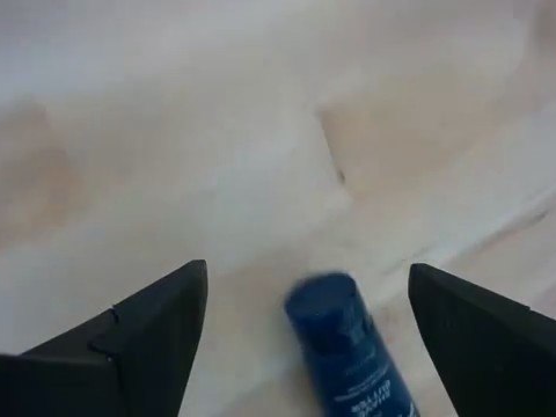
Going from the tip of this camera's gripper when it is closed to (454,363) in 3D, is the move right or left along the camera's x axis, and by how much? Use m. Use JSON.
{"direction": "right", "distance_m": 0.031}

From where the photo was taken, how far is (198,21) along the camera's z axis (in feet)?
0.50

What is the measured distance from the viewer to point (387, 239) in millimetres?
197

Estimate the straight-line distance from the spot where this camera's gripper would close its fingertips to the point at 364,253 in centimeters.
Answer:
9.0

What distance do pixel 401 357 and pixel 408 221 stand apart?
0.08 metres

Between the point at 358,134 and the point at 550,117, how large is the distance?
0.460 ft

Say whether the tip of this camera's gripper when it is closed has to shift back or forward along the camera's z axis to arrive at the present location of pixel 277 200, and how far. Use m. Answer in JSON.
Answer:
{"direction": "forward", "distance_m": 0.065}

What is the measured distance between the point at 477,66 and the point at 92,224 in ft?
0.69

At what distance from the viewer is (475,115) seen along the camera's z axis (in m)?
0.21

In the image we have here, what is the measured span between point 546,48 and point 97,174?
25.8cm

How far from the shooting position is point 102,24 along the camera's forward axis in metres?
0.14

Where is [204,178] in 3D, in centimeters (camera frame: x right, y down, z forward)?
(-3.2, -1.3, 16.2)

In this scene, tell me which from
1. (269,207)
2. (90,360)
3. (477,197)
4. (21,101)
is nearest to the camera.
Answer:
(90,360)

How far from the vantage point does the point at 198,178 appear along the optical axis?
161 mm

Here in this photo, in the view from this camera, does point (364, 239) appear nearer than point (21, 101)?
No

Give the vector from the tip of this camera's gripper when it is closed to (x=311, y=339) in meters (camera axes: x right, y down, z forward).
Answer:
(0.004, 0.034, 0.046)

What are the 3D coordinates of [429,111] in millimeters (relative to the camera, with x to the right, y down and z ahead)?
(79, -51, 197)

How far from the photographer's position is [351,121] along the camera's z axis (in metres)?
0.18

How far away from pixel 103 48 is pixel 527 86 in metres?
0.23

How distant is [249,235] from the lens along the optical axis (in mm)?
172

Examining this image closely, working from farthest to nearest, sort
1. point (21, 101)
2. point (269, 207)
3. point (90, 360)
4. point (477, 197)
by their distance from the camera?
point (477, 197), point (269, 207), point (21, 101), point (90, 360)

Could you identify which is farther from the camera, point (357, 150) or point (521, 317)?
point (357, 150)

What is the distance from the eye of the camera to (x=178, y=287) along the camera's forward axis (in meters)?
0.09

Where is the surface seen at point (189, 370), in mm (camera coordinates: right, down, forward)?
(-22, 40, 92)

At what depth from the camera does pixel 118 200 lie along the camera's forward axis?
0.15m

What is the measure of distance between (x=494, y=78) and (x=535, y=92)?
36 mm

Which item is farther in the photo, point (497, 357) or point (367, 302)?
point (367, 302)
